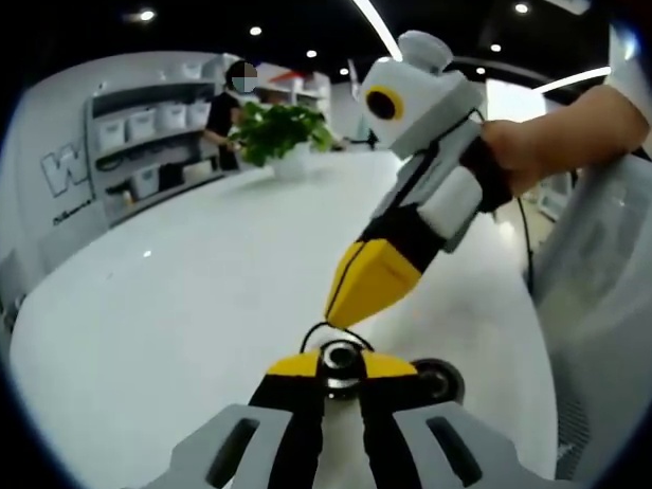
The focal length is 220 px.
For this image, determine the depth of the point at <266, 270>. In cm, please. Tell me briefly.

Looks like 25.0 centimetres.

For this image, determine the depth of the point at <373, 305>. In cm, please. Tell me briefly.

Looks like 10.0 centimetres.

For this image, determine the depth of the metal wheel at <343, 359>. In cm, please. Tell me briefly.

Looks like 12.0 centimetres.

For this image, determine the depth of the point at <183, 110>. In cm, please. Tell me briefly.

Looks like 152.6 centimetres.

For this image, determine the depth of the point at <225, 245>. In cm, please. Tell me briefly.

Looks like 32.6 centimetres.

For this image, determine the depth of the point at <181, 143>. In cm, please. Tell me briefly.

Looks like 206.7 centimetres.

How far does the camera sit from the point at <454, 308> (cm)? Answer in a sentence.

The depth is 16.5 centimetres.

